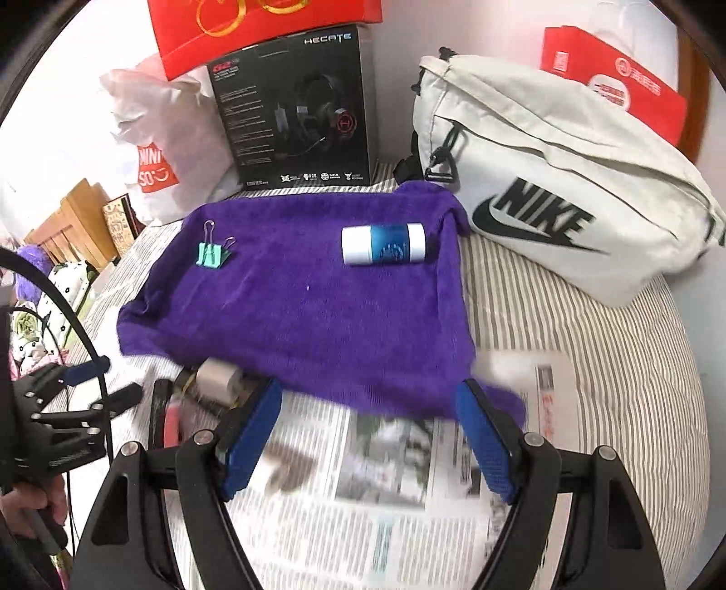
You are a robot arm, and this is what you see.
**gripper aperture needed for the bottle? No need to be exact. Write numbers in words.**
Three centimetres.

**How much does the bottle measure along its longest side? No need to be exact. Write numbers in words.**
Eight centimetres.

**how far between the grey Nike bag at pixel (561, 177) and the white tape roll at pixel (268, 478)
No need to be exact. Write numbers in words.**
Thirty-four centimetres.

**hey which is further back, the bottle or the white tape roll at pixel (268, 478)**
The bottle.

